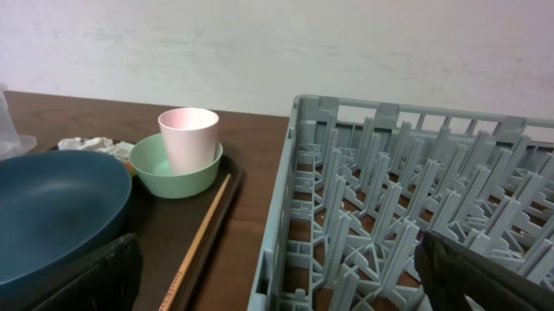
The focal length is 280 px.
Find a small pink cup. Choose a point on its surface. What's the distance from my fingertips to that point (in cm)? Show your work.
Where the fingertips would meet: pixel (273, 257), depth ≈ 9.5 cm
Small pink cup: pixel (187, 137), depth ≈ 33.7 cm
Ahead = object depth - fingertip depth = 33.7 - 9.5 = 24.2 cm
Right of the fingertips ≈ -10.4 cm
Down from the fingertips ≈ -5.5 cm
Straight-line distance = √(ahead² + right² + down²) = √(24.2² + (-10.4)² + (-5.5)²) = 26.9 cm
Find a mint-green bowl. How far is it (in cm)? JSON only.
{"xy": [168, 186], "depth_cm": 33.5}
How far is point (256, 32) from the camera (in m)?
0.533
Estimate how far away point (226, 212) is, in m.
0.346
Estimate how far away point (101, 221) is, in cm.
31.3
